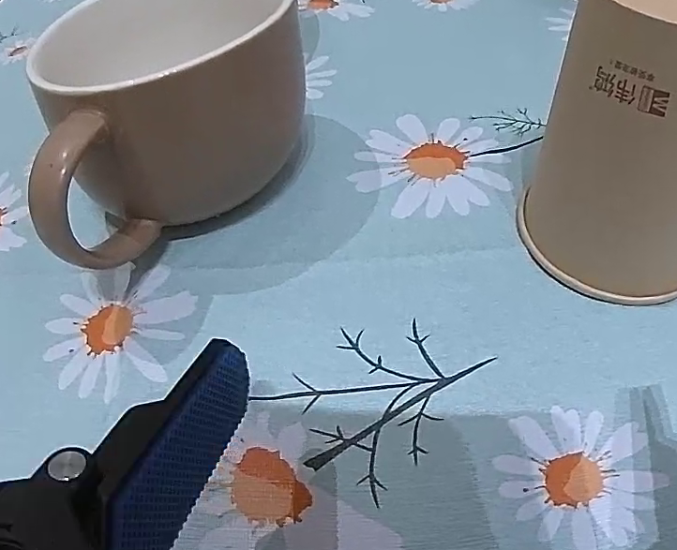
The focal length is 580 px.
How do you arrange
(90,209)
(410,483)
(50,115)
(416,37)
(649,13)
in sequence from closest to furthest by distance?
(649,13) < (410,483) < (50,115) < (90,209) < (416,37)

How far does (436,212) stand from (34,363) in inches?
5.84

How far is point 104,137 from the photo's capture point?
152mm

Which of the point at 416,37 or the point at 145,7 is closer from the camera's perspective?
the point at 145,7

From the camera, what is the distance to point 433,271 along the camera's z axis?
7.05 inches

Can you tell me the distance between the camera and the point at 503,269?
176 mm

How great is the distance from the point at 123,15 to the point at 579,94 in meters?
0.177

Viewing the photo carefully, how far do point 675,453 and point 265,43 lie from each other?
161 millimetres

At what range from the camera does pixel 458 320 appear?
16.5 cm

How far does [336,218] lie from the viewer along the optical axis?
0.200m

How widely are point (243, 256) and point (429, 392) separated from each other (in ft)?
0.259

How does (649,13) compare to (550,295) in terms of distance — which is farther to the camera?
(550,295)

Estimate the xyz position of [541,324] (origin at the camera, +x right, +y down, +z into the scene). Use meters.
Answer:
(0.058, 0.015, 0.160)

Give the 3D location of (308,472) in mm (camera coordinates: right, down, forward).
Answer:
(-9, 50, 141)

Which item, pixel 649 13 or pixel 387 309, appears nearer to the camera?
pixel 649 13

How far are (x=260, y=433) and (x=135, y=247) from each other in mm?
72

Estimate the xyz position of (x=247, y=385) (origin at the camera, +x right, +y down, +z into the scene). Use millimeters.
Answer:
(-20, 24, 122)

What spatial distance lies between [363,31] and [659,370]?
238mm

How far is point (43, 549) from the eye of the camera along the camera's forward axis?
0.198 ft

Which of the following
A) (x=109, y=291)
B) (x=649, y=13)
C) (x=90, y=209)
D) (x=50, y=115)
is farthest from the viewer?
(x=90, y=209)

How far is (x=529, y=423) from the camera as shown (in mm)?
140

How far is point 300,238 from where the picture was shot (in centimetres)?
19.6

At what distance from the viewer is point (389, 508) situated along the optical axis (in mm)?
132
